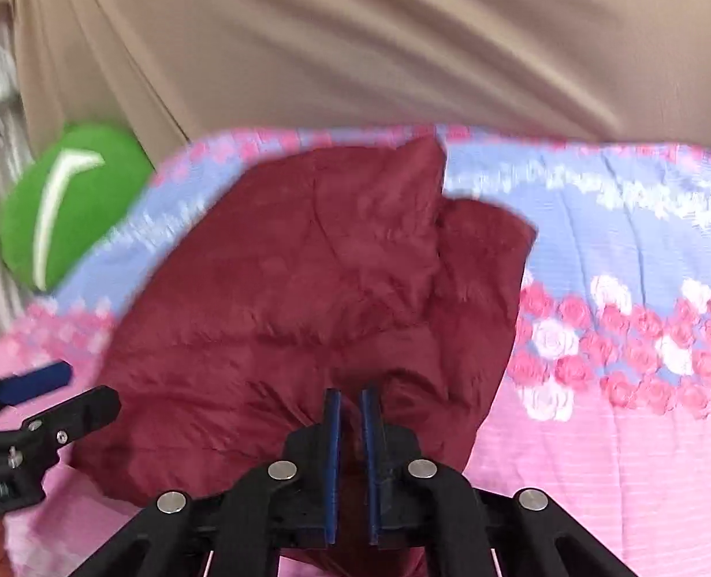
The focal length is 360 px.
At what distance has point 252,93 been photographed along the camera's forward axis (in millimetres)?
440

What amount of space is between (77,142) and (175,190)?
0.271 metres

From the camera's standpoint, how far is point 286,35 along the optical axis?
0.362 m

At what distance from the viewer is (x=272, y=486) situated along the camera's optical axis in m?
0.067

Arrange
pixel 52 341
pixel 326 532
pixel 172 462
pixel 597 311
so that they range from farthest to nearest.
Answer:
pixel 52 341
pixel 597 311
pixel 172 462
pixel 326 532

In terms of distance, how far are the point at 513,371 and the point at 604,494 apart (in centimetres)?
9.2

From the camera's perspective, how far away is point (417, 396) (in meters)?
0.137

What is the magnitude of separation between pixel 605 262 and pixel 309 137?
0.392m

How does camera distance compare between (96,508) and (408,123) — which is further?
(408,123)

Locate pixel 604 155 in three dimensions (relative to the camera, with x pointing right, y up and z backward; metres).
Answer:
(0.299, 0.165, -0.333)

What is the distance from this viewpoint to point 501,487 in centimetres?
14.6

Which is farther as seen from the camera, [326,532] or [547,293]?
[547,293]

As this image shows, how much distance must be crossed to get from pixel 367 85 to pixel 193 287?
0.351 metres

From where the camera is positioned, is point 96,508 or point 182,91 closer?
point 96,508

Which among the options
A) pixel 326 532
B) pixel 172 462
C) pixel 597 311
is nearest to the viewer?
pixel 326 532

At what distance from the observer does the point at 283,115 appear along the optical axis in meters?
0.459

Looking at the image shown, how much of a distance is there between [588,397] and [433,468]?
14.7cm

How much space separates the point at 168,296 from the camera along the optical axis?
7.44 inches

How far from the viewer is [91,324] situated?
0.343 metres

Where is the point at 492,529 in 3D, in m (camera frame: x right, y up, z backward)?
(0.030, -0.051, -0.059)

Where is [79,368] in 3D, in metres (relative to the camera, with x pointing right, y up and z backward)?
(-0.287, -0.079, -0.284)

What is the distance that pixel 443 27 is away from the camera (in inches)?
12.45

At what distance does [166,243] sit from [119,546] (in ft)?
1.442
